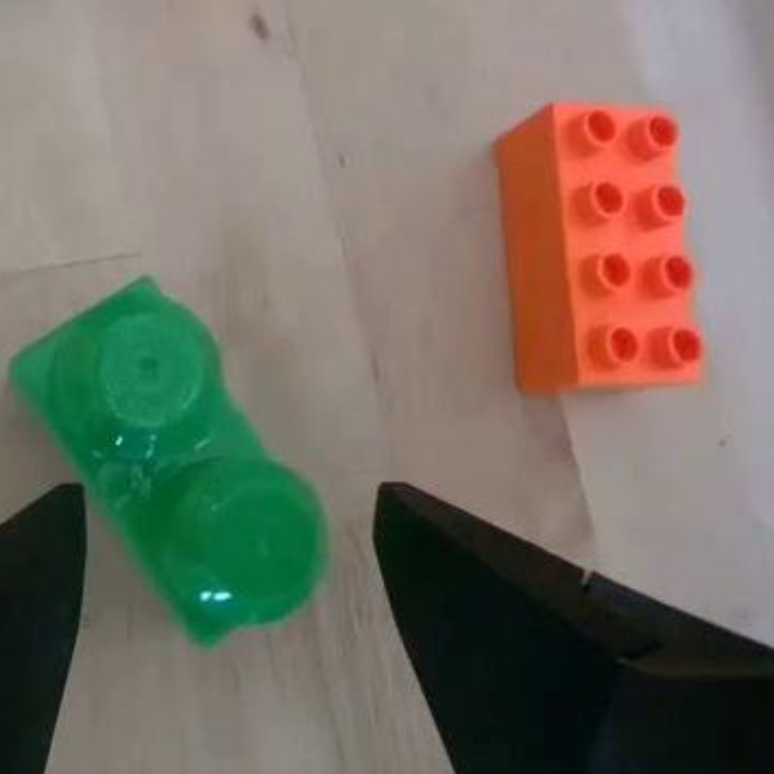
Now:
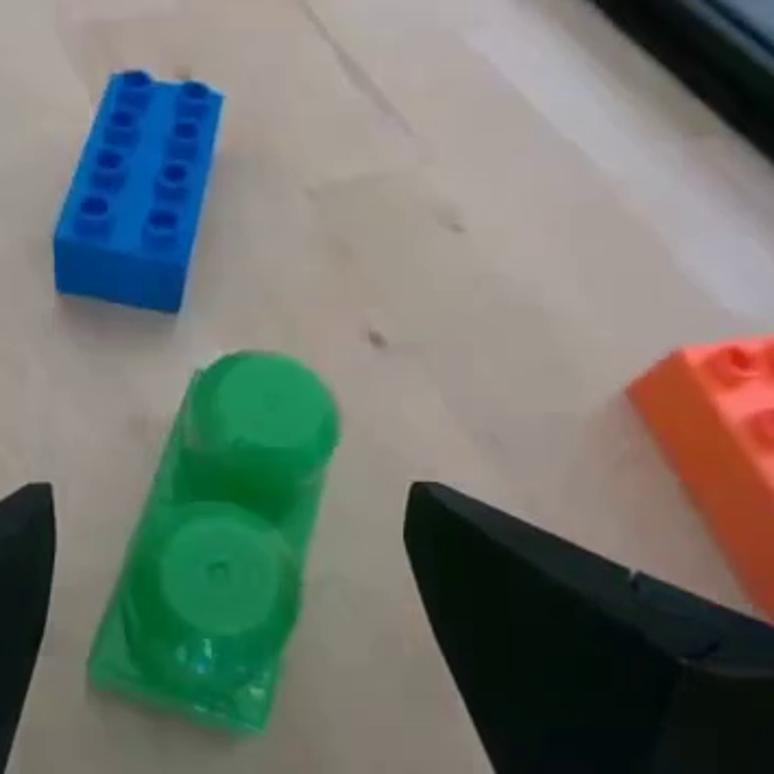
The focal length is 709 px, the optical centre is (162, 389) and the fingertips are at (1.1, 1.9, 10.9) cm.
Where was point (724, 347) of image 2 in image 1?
[592, 111]
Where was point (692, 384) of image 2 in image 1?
[549, 145]
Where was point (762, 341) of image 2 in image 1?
[632, 111]
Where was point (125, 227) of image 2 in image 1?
out of view
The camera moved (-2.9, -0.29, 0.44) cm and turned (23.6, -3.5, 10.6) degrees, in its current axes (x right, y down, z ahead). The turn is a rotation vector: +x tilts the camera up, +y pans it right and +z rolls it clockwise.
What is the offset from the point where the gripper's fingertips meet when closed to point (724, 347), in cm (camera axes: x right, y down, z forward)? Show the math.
Match in image 1: (592, 111)
Lens distortion: small
Corrected for the turn = (592, 111) rotated by (-23.6, 3.5, -10.6) degrees = (581, 338)
Parallax in x = 581 - 724 = -143 px
Pixels from centre = 581 - 162 = 419 px
Depth = (focal length × move right - pixels from centre × move ahead) / parallax = (709 × (-2.9) - 419 × 0.44) / (-143) = (-2056.1 - 184.36) / (-143) = -2240.46 / (-143) = 15.7 cm
Right of the camera ≈ 12.6 cm
Down from the camera ≈ -0.9 cm
From the fingertips = (right, down, depth) - fingertips = (12.6, -0.9, 15.7) - (1.1, 1.9, 10.9) = (11.5, -2.8, 4.8) cm
Between the fingers? no
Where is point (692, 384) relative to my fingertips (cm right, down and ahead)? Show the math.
Match in image 1: (549, 145)
Lens distortion: small
Corrected for the turn = (549, 145) rotated by (-23.6, 3.5, -10.6) degrees = (553, 374)
Parallax in x = 553 - 692 = -139 px
Pixels from centre = 553 - 162 = 391 px
Depth = (focal length × move right - pixels from centre × move ahead) / parallax = (709 × (-2.9) - 391 × 0.44) / (-139) = (-2056.1 - 172.04) / (-139) = -2228.14 / (-139) = 16.0 cm
Right of the camera = (x - centre x) × depth / focal length = (692 - 162) × 16.0 / 709 = 12.0 cm
Down from the camera = (y - centre y) × depth / focal length = (384 - 389) × 16.0 / 709 = -0.1 cm
From the fingertips = (right, down, depth) - fingertips = (12.0, -0.1, 16.0) - (1.1, 1.9, 10.9) = (10.9, -2.0, 5.1) cm
Between the fingers? no
